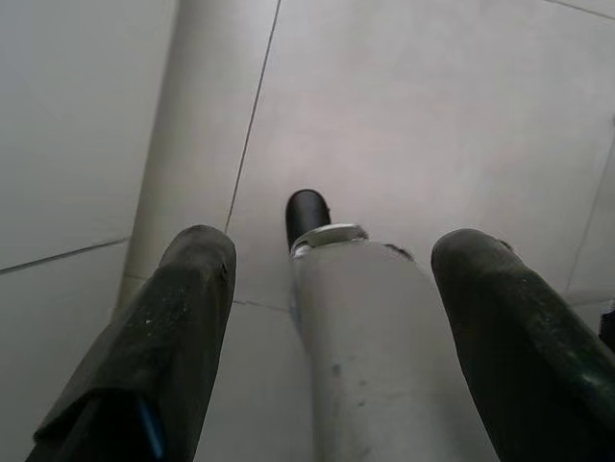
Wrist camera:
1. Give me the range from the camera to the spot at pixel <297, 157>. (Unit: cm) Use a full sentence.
The spot at pixel <297, 157> lies at roughly 61.2 centimetres from the camera.
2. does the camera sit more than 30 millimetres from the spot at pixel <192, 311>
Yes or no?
Yes.
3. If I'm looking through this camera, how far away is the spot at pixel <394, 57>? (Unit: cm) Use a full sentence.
The distance between the lens and the spot at pixel <394, 57> is 60.2 centimetres.
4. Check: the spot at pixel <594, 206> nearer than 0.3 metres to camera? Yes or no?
No.
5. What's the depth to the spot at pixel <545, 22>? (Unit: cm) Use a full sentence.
The distance between the lens and the spot at pixel <545, 22> is 61.0 centimetres.
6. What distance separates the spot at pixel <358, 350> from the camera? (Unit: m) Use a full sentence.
The distance between the lens and the spot at pixel <358, 350> is 0.133 metres.
